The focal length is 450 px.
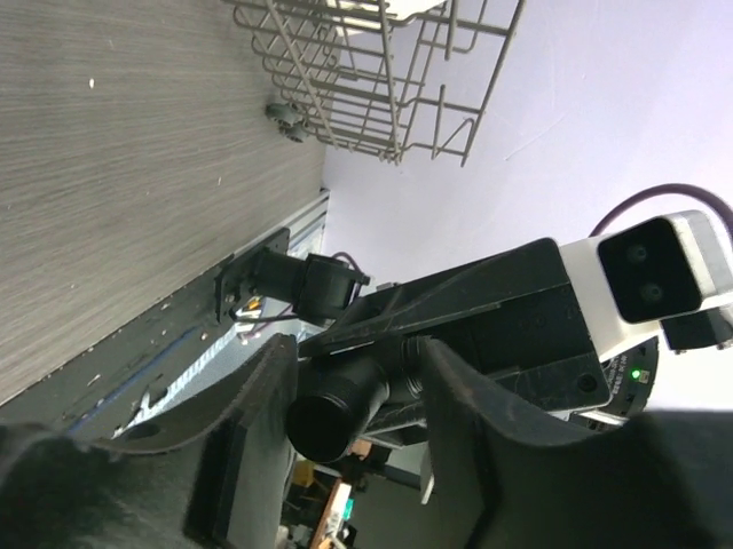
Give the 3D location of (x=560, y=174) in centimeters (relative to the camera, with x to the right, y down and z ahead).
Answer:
(32.5, -17.3, 75.3)

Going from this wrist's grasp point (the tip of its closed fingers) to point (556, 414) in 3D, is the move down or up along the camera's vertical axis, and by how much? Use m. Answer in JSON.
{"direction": "down", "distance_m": 0.041}

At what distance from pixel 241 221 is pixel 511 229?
496 mm

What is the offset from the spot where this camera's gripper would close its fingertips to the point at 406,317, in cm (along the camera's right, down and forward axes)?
(1.8, -0.2, 2.8)

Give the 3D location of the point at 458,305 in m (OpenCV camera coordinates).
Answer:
(0.038, 0.012, 0.189)

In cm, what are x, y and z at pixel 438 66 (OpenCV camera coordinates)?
(11.5, -34.5, 73.2)

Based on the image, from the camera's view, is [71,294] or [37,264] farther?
[71,294]

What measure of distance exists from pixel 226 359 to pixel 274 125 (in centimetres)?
31.1

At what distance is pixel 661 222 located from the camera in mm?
184

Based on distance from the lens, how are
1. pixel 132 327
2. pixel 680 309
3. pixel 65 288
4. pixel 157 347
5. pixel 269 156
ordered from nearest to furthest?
pixel 680 309 < pixel 65 288 < pixel 132 327 < pixel 157 347 < pixel 269 156

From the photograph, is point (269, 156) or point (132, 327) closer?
point (132, 327)

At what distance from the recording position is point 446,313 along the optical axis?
18.5 cm

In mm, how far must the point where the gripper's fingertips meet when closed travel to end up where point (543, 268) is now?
97

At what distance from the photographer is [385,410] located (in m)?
0.162

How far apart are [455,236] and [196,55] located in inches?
22.62

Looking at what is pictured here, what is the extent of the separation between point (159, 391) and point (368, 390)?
14.94 inches

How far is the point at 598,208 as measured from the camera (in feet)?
2.493

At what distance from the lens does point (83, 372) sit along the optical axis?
340mm

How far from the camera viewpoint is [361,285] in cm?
56.7

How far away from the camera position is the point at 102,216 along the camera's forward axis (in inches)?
12.51

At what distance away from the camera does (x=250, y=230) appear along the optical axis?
568 mm

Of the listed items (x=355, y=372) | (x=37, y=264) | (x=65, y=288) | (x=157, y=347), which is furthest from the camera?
(x=157, y=347)

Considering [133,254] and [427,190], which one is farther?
[427,190]

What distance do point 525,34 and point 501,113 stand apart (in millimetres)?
118

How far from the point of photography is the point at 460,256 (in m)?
0.856

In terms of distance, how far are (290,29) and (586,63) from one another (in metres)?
0.465

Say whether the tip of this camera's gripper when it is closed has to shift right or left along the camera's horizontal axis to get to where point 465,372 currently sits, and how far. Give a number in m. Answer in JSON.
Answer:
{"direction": "right", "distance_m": 0.025}
